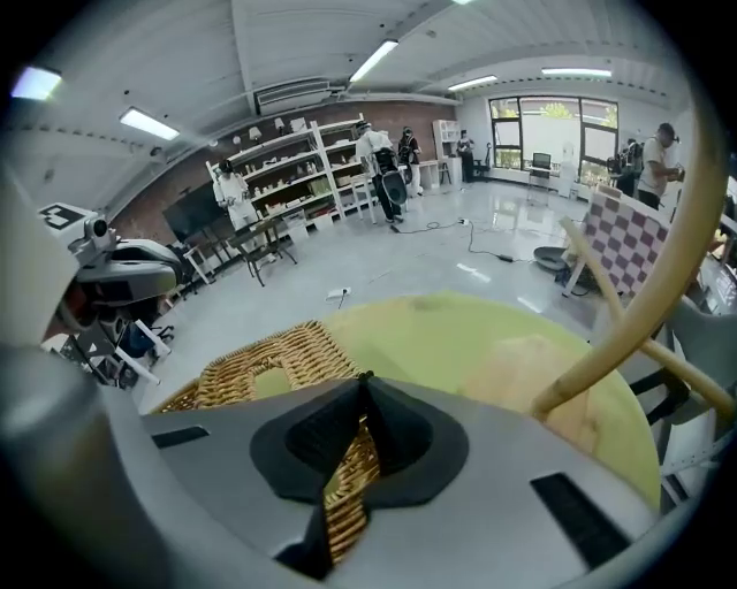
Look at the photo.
- Give me the depth of pixel (464, 372).
- ~0.5ft
- Compute the depth of pixel (357, 245) in camera coordinates.
- ~7.3ft
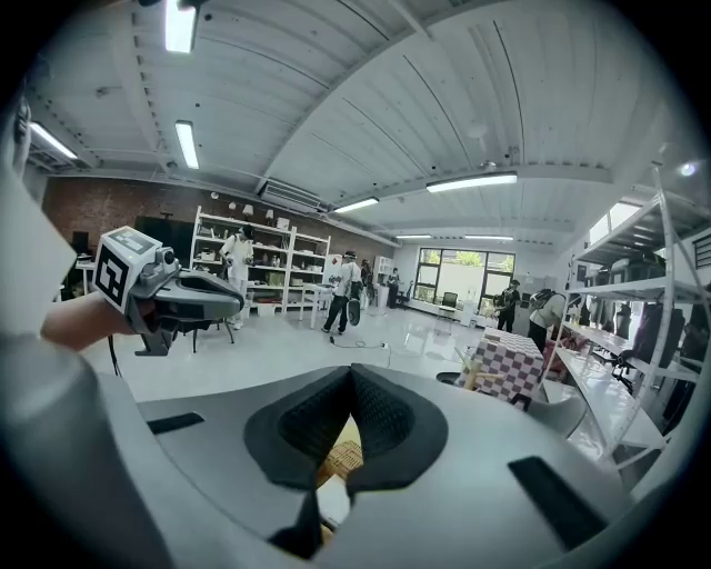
- Give me the depth of pixel (466, 339).
- ~11.2ft
- Compute the depth of pixel (399, 245) in camera coordinates.
- ~18.8ft
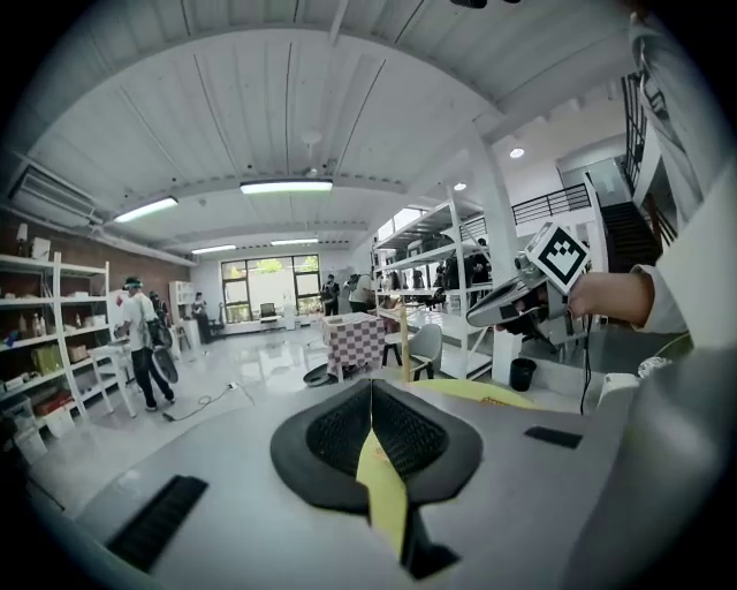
- Give me the depth of pixel (507, 364).
- ~4.6ft
- Compute the depth of pixel (411, 191) in camera coordinates.
- ~8.6ft
